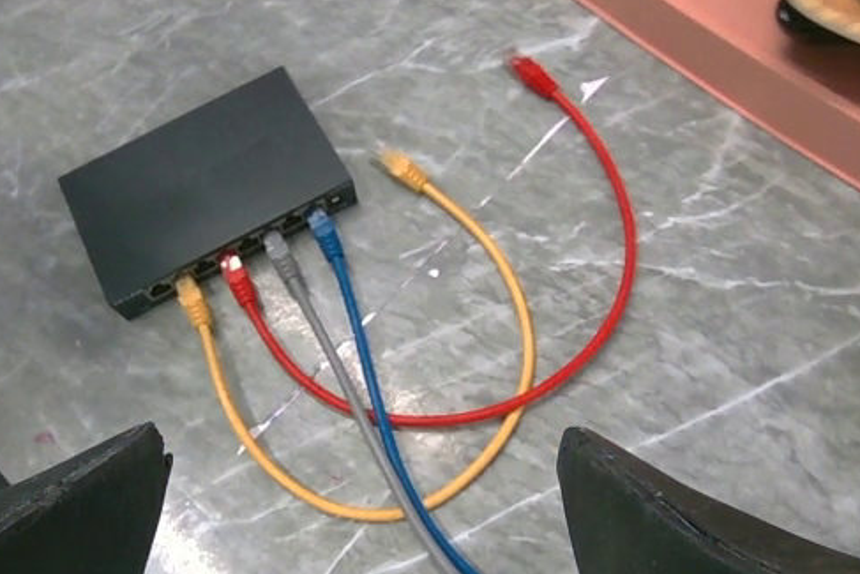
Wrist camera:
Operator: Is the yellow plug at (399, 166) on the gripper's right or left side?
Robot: right
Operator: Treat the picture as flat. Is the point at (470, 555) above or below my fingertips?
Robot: below
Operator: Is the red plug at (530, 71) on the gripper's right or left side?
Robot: right
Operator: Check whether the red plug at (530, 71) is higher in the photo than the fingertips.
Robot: yes
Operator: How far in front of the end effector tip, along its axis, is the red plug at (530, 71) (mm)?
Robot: 337 millimetres
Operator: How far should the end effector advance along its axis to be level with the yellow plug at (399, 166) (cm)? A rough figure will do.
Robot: 28 centimetres
